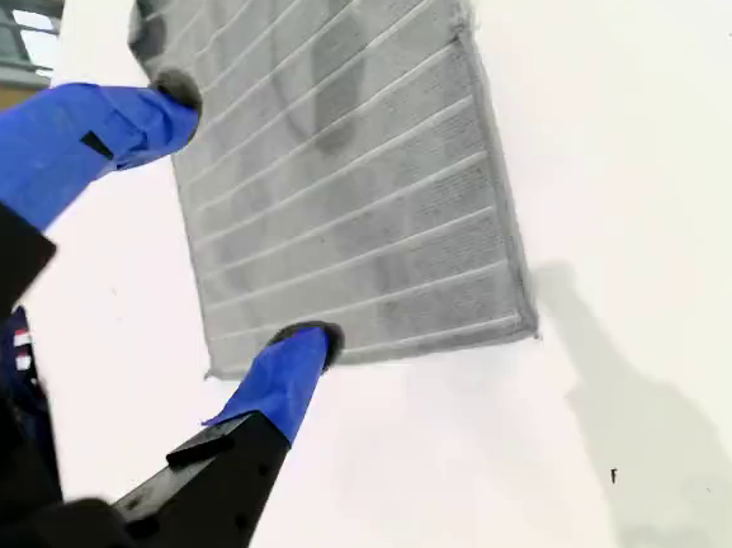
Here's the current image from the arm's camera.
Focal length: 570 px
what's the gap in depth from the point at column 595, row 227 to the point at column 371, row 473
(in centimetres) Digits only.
8.5
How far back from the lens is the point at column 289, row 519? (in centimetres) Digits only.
36.6
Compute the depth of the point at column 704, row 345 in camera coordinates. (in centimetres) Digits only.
19.5
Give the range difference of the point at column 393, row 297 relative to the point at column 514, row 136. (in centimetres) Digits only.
4.3
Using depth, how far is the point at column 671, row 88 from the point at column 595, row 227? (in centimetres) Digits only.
5.4
